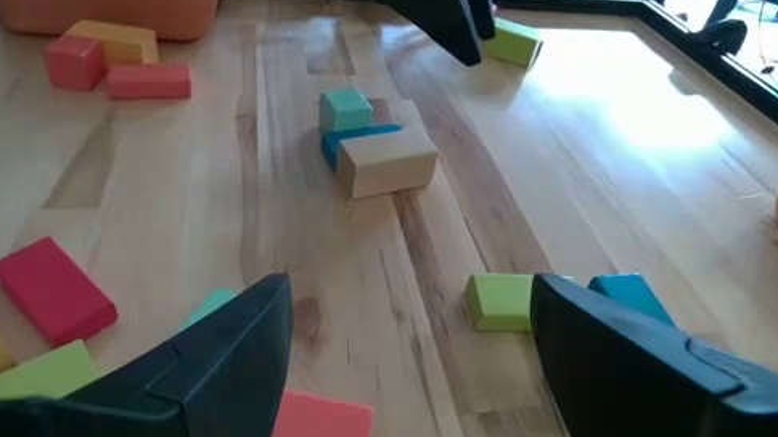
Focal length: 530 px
Input: Ignore everything else; how wide is the tan block at column 388, row 161?
Output: about 1.5 inches
Input: What is the maximum extent of the tan block at column 388, row 161?
Output: about 2.6 inches
Input: Checking: how far is the teal block at column 624, row 286 from my camera right now?
Output: about 10.9 inches
